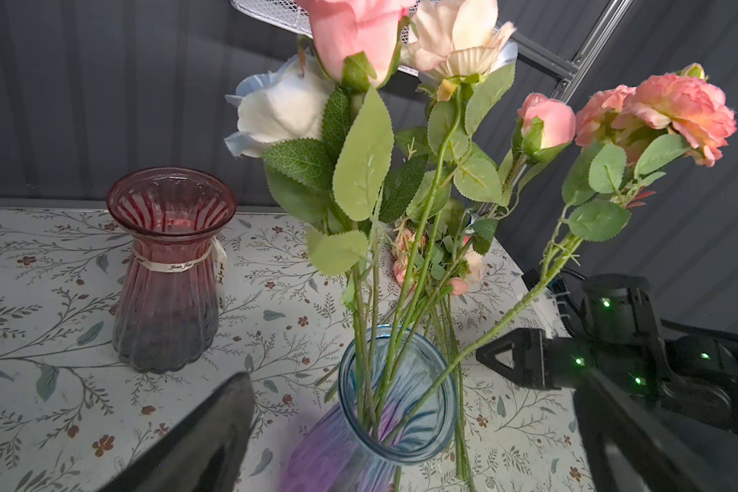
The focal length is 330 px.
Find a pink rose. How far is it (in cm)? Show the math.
Pixel: (352, 7)
Endpoints: (294, 1), (398, 23)
Span in pixels = sqrt((398 - 294)^2 + (23 - 1)^2) = 106 px
Actual span: about 4.8 cm
Depth = focal length * actual span / span in pixels = 330 * 4.8 / 106 = 14.9 cm
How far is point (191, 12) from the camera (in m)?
0.448
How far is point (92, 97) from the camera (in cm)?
45.7
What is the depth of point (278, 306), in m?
0.511
